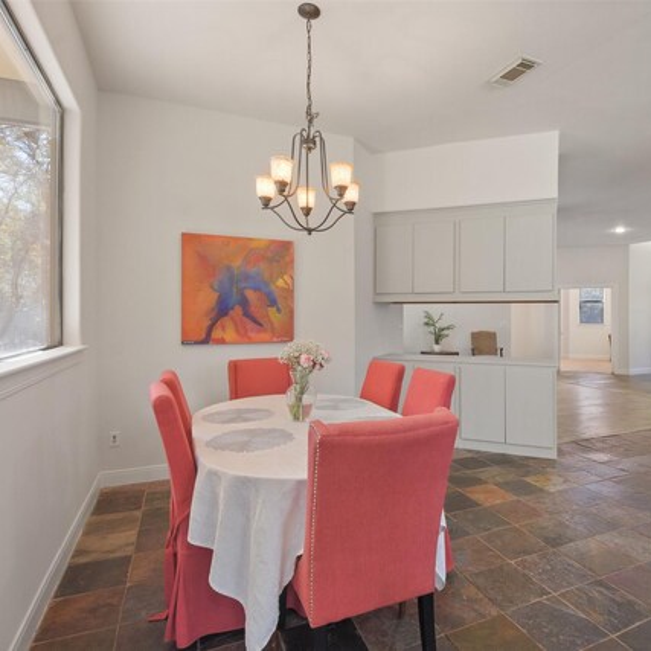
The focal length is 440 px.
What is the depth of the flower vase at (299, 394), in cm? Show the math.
Edge pixels: (300, 367), (299, 421)
Actual span ≈ 27.8 cm
Apparent span = √((300 − 299)² + (421 − 367)²) = 54 px
Depth = focal length × actual span / apparent span = 440 × 27.8 / 54 = 226.5 cm
